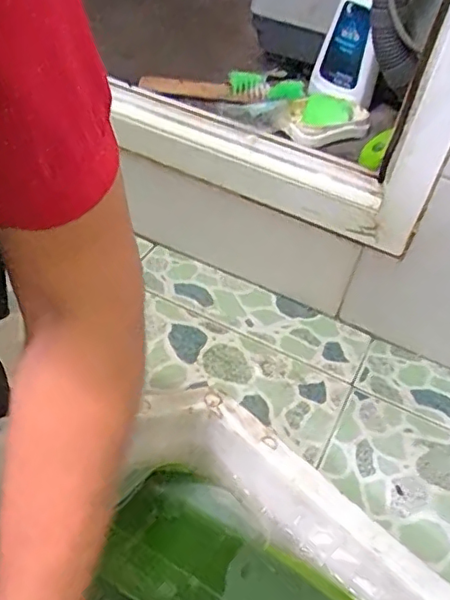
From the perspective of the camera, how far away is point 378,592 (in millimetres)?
392

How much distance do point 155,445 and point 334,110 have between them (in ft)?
1.74

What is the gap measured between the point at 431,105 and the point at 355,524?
386 mm

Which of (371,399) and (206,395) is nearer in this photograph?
(206,395)

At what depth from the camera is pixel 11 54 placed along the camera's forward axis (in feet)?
0.63

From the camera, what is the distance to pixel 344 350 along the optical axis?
0.69 m

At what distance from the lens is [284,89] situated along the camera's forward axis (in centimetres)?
78.5

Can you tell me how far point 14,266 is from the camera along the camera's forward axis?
29.0 cm

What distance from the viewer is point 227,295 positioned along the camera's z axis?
2.374ft

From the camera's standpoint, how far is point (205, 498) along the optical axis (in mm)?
442

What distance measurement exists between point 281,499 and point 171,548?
8.7 centimetres

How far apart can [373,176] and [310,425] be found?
28.1 cm

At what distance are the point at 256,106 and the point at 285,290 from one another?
233 millimetres

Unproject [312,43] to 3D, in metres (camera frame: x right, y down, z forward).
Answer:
(0.122, -0.361, 0.818)

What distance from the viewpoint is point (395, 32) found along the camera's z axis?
2.062ft

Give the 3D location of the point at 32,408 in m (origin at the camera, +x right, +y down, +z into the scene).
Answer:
(-0.103, 0.058, 0.301)

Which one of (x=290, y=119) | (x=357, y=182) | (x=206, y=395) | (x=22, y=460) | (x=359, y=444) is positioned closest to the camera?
(x=22, y=460)

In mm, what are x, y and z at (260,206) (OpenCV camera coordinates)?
(41, -111, 688)

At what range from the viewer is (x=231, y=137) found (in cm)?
68.3

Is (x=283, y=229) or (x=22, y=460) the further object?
(x=283, y=229)

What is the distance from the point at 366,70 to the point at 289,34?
6.07 inches

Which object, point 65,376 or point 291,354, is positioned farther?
point 291,354

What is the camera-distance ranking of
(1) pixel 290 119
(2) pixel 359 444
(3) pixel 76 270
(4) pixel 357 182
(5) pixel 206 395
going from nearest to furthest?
(3) pixel 76 270, (5) pixel 206 395, (2) pixel 359 444, (4) pixel 357 182, (1) pixel 290 119
